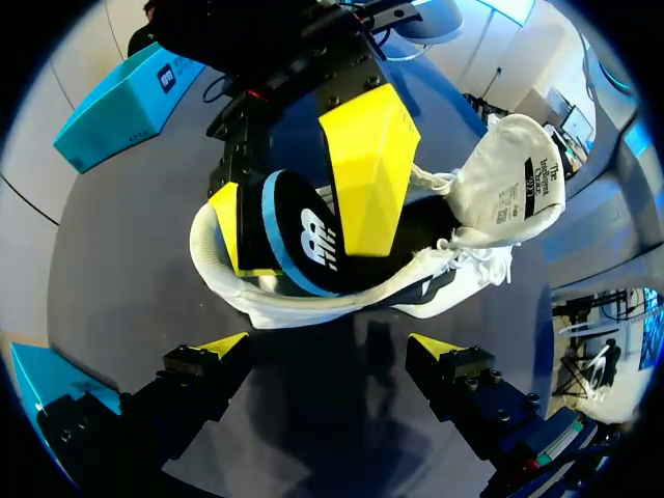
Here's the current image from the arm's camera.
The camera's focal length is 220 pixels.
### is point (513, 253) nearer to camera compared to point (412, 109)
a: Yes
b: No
a

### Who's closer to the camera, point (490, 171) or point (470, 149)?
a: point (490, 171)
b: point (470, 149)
a

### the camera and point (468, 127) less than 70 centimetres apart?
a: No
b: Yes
b

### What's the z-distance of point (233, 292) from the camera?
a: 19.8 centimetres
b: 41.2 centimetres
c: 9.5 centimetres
c

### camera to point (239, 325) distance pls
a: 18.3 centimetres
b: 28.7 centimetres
a

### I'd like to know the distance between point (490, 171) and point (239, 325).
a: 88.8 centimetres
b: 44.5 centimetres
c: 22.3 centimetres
c

